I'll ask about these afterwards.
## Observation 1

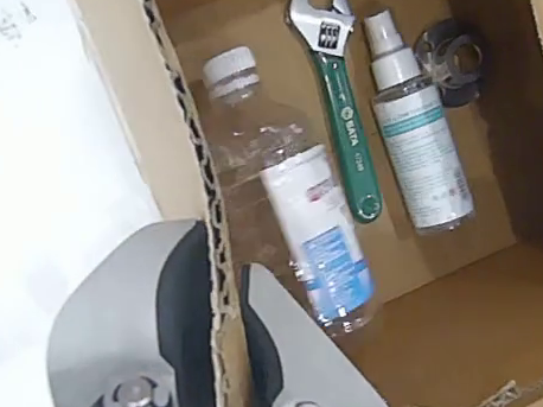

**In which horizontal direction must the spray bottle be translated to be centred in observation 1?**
Left

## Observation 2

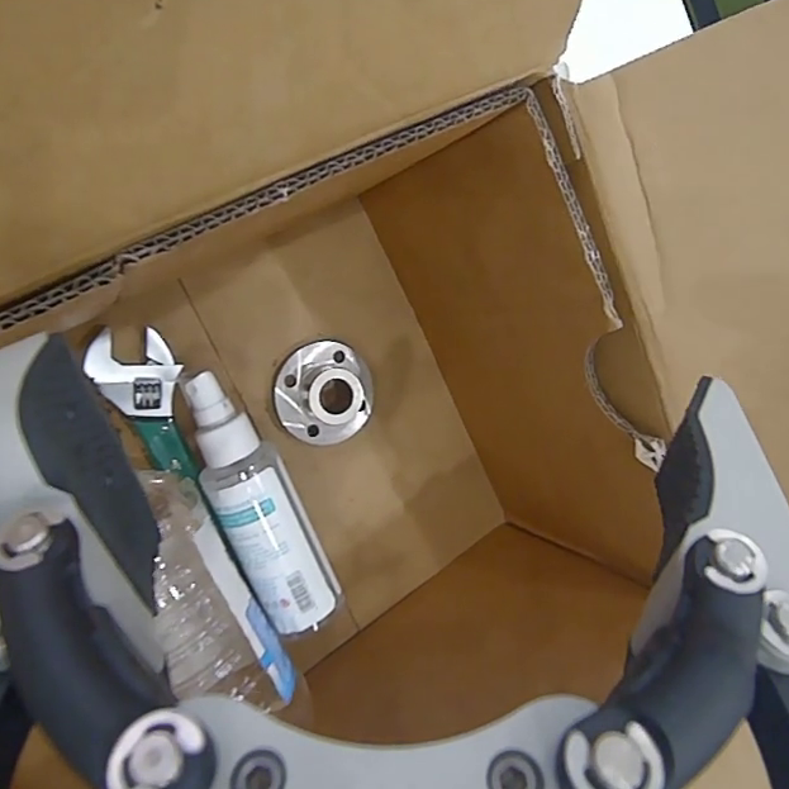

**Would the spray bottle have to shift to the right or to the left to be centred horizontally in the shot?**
Right

